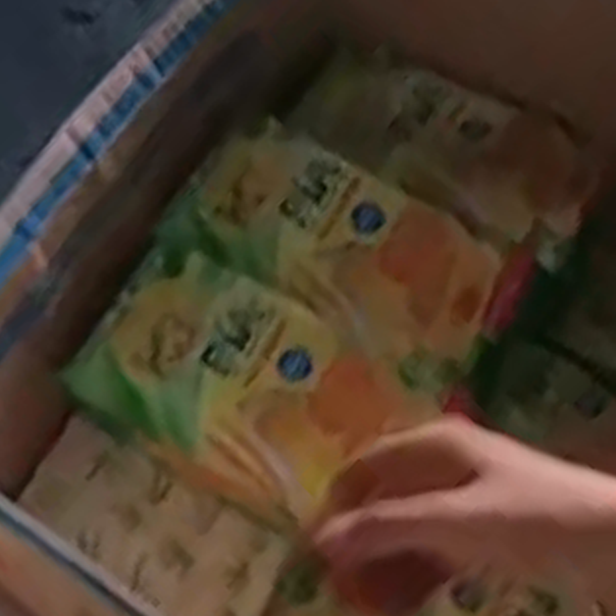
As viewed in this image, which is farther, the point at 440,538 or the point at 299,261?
the point at 299,261

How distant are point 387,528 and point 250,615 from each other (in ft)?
0.84

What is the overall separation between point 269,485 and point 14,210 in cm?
19.4

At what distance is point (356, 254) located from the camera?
69.1cm

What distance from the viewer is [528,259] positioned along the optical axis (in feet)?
2.25

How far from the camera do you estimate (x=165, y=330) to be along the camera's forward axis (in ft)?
2.17

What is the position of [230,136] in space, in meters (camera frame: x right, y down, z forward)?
(-0.048, -0.105, 0.731)

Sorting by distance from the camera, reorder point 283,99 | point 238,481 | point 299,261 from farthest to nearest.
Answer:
point 283,99
point 299,261
point 238,481

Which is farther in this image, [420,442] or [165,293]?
[165,293]

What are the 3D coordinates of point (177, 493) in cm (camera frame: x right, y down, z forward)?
(-7.9, 11.2, 69.0)

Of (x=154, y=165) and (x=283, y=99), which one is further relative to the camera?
(x=283, y=99)

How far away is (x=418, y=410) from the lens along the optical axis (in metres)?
0.63

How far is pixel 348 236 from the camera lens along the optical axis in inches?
27.34

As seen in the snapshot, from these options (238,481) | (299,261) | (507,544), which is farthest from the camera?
(299,261)

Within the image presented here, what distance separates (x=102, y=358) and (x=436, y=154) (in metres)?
0.24

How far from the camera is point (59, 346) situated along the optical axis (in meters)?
0.64

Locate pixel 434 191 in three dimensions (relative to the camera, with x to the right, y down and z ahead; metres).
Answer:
(0.076, -0.069, 0.706)

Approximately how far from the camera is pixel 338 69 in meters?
0.76

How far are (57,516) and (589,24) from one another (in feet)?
1.36

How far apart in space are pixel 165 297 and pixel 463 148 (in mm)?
205

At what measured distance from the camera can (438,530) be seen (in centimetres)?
41.4

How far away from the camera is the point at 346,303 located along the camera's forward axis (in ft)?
2.22

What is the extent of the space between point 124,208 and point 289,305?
0.354 feet
